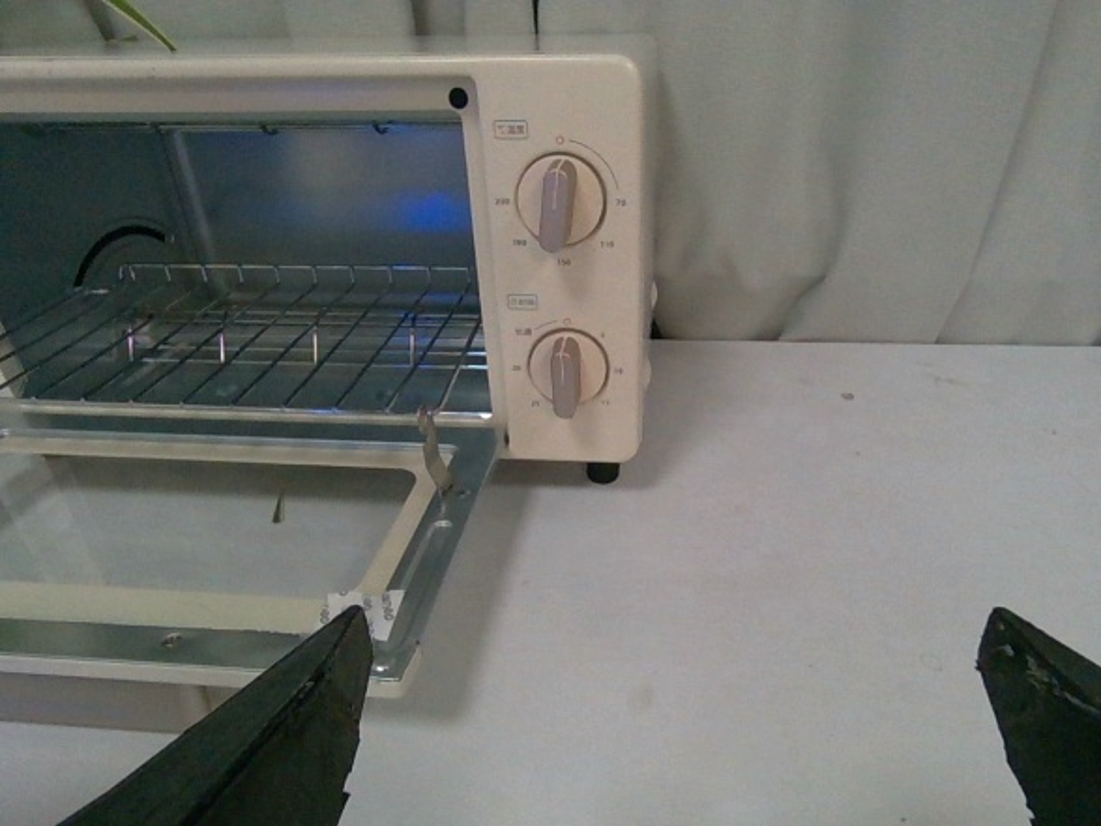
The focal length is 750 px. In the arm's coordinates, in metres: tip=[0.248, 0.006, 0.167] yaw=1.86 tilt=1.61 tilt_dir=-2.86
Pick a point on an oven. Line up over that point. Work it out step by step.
Oven: pixel (564, 225)
Spot straight below the gripper: below the image
Error right in the image ≈ -0.022 m
Error up in the image ≈ 0.228 m
Image right, in the arm's axes = (cos(yaw), sin(yaw)) = (cos(1.86), sin(1.86)) = (-0.285, 0.958)
Image up, in the arm's axes = (-sin(yaw), cos(yaw)) = (-0.958, -0.285)
Move = error right × image right + error up × image up = -0.022 × (-0.285, 0.958) + 0.228 × (-0.958, -0.285) = (-0.212, -0.086) m
New position = tip + move = (0.248, 0.006) + (-0.212, -0.086) = (0.036, -0.080) m
Length of the move = √((-0.212)² + (-0.086)²) = 0.229 m
Lined up before moving (within 0.02 m)? 0.229 ≥ 0.02, so no
